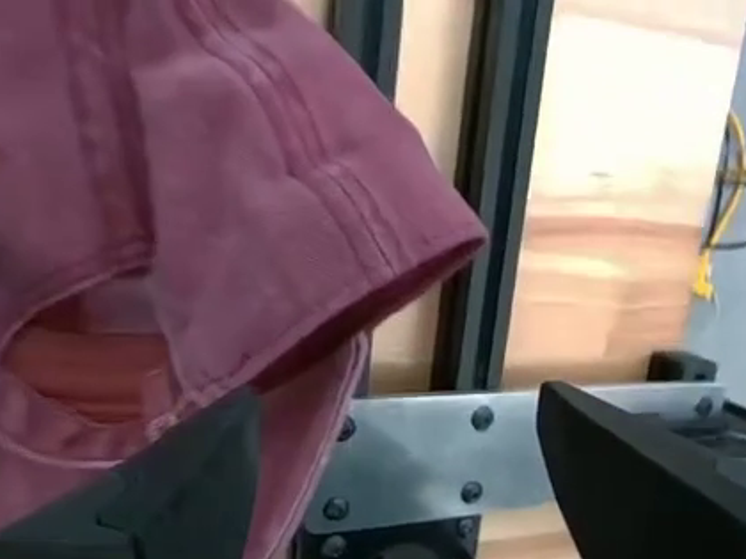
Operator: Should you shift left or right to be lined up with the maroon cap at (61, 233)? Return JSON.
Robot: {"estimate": "left"}
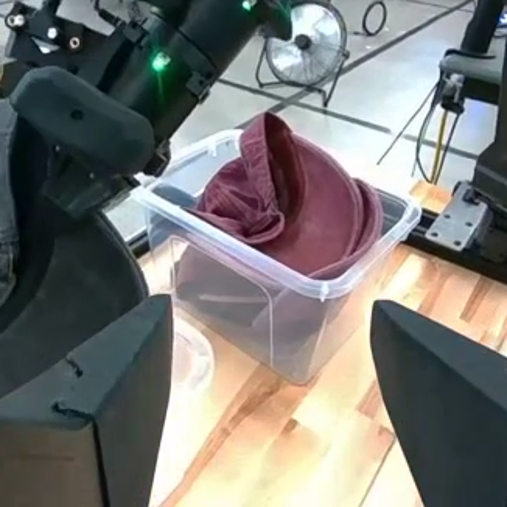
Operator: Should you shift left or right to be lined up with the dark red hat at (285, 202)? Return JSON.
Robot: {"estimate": "right"}
